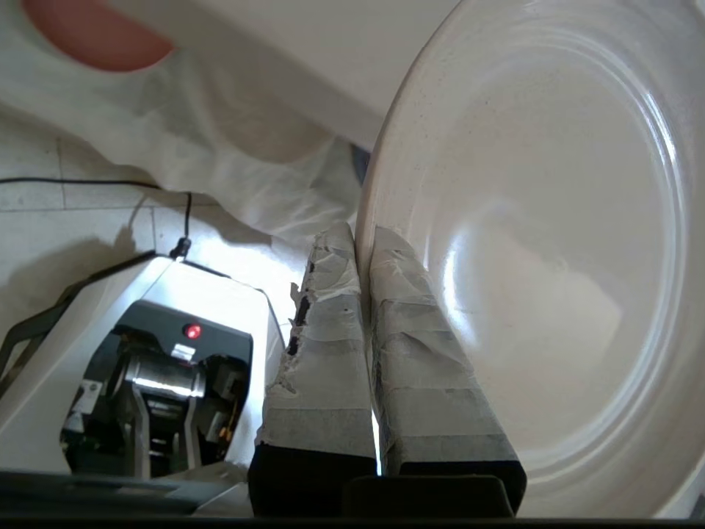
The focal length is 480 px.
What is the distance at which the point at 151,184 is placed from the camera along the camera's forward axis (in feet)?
3.532

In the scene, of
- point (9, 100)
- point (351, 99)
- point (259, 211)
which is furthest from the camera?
point (259, 211)

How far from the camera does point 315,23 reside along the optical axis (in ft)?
0.916

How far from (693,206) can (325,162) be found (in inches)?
24.51

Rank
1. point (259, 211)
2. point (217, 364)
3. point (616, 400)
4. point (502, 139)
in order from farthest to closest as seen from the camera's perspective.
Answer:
point (217, 364), point (259, 211), point (616, 400), point (502, 139)

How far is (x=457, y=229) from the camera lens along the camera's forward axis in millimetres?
163

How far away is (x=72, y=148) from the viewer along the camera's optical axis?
981mm

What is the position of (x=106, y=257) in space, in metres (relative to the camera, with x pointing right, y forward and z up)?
(-0.554, 1.038, 0.016)

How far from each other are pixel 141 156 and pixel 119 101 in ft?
0.384

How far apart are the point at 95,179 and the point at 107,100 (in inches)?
18.44

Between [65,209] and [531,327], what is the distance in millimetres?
1067

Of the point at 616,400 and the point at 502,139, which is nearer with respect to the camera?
the point at 502,139

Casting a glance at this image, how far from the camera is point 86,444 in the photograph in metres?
0.871

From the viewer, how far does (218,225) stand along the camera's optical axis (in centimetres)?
114.8

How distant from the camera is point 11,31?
20.74 inches

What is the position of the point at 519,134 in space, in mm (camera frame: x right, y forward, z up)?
(57, 170, 45)

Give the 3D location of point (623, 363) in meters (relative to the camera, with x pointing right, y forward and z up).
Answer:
(0.110, 0.200, -0.040)

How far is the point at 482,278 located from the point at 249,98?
2.014 feet

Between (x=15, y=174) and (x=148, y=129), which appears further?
(x=15, y=174)

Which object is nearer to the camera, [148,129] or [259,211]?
[148,129]

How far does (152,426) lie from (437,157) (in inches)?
36.62

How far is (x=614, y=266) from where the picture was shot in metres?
0.195

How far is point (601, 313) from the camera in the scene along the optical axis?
7.66 inches
